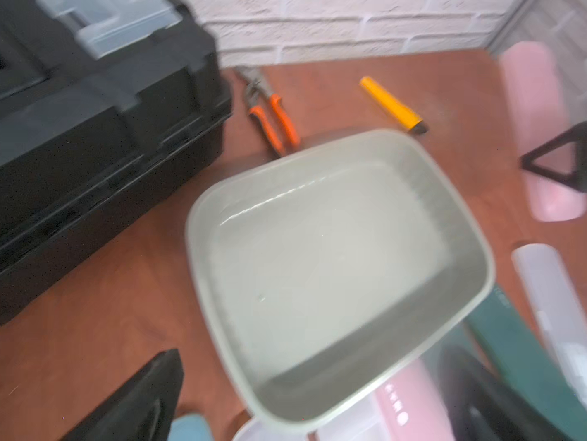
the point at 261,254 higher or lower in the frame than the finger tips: Higher
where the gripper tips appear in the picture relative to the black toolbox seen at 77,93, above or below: Below
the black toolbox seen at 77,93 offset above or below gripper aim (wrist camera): Up by 61 mm
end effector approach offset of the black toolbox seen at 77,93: 157 mm
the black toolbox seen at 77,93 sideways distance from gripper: Left by 177 mm
